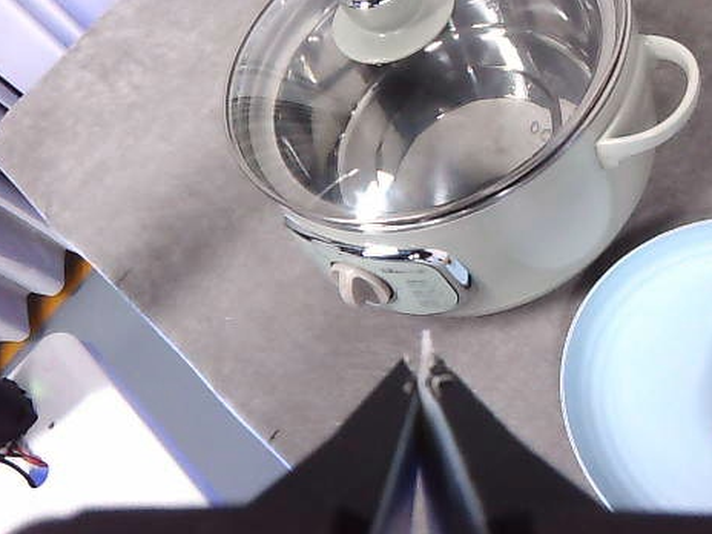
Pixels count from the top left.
Operator: Camera distance of pixel column 361, row 86?
1) 1.074 metres
2) 0.231 metres
3) 2.314 metres
4) 0.498 metres
Robot: 4)
Operator: What's the range from the camera to pixel column 16, row 269?
1) 0.537 metres
2) 0.314 metres
3) 1.571 metres
4) 0.919 metres
Robot: 3)
Operator: Is the distance from the camera to pixel column 335, row 102 greater than the distance to pixel column 570, row 390?
1) No
2) Yes
Robot: 2)
Operator: Can you tell how far pixel column 158, row 46 is from the camera?
1) 1.554 metres
2) 3.283 metres
3) 0.736 metres
Robot: 3)
Operator: Is pixel column 134, row 484 more distant from the camera than 1 metre?
1) Yes
2) No
Robot: 2)
